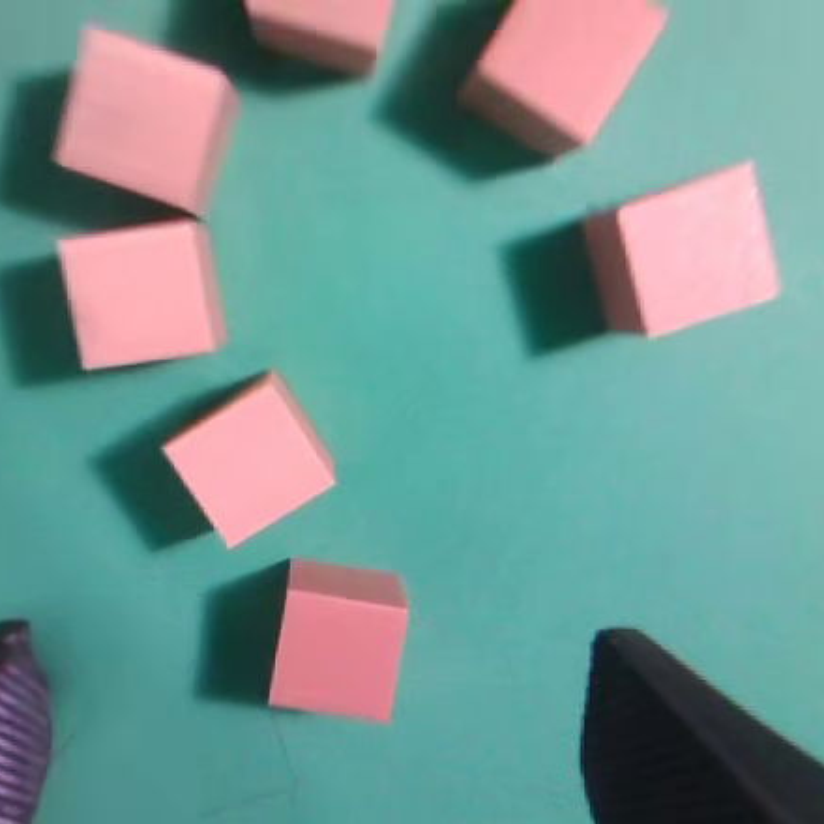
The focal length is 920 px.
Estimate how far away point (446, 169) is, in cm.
22.7
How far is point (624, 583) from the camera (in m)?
0.248
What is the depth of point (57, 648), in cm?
25.0
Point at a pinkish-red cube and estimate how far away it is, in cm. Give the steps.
Pixel: (343, 632)
Endpoints: (330, 714), (353, 568)
Span in the image = √((353 - 330)² + (714 - 568)²) = 148 px
Real span ≈ 3.6 cm
Depth = focal length × real span / span in the image = 920 × 3.6 / 148 = 22.4 cm
